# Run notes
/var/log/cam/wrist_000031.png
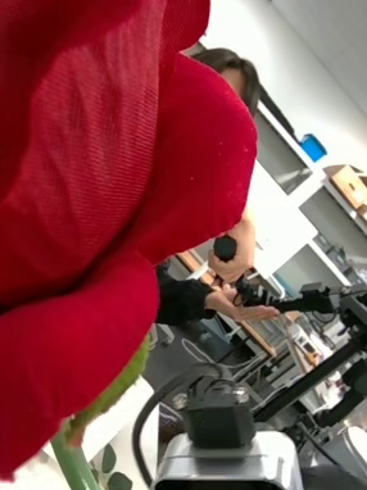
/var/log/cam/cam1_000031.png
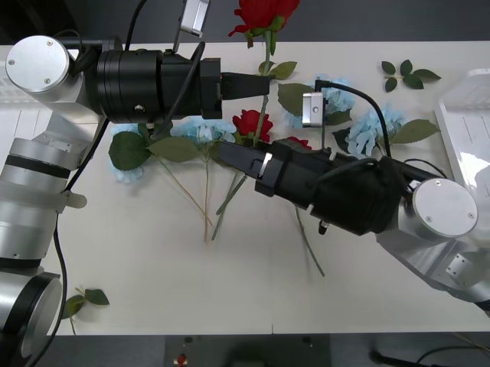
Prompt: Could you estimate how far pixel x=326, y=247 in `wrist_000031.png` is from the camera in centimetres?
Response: 495

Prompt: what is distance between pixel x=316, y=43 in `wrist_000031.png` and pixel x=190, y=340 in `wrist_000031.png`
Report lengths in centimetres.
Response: 294

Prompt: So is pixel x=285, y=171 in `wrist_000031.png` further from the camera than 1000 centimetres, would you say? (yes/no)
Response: No.

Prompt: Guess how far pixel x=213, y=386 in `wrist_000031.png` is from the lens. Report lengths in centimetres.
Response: 16

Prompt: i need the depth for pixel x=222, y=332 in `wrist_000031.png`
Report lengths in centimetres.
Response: 472

